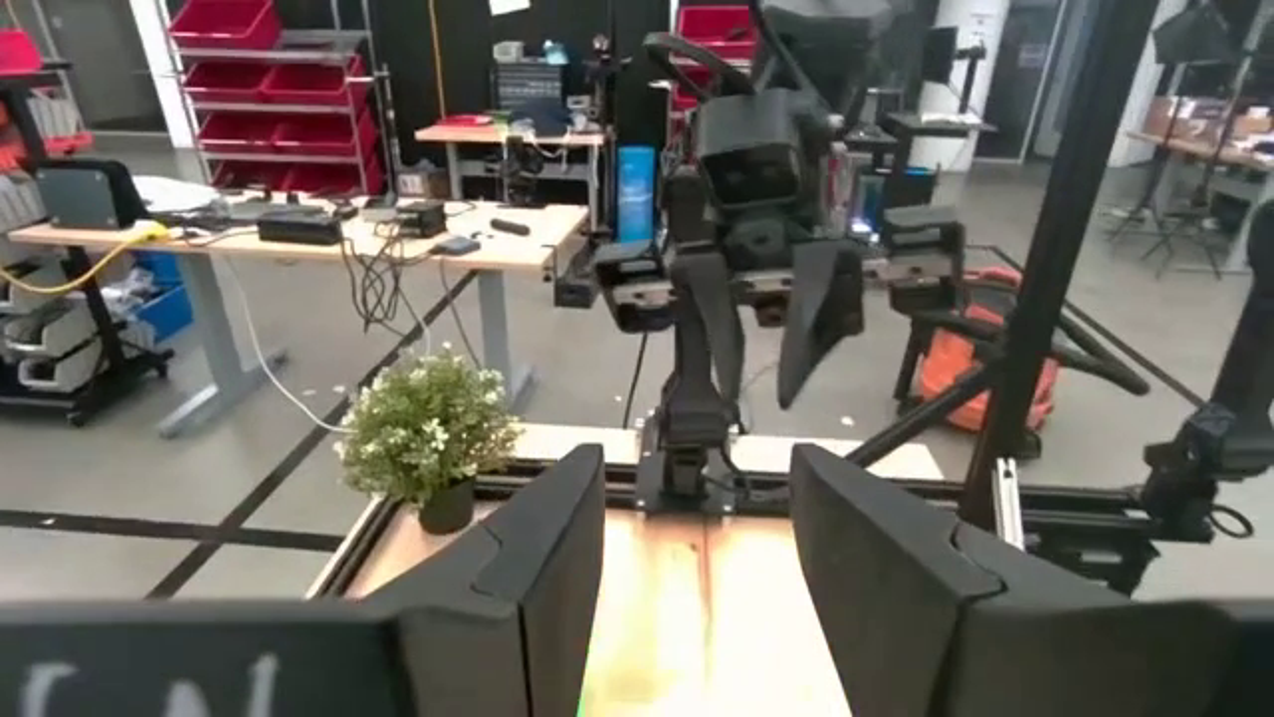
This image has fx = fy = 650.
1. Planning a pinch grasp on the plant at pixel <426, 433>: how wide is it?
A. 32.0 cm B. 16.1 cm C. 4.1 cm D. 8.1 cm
B
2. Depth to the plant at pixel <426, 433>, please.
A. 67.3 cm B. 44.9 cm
A
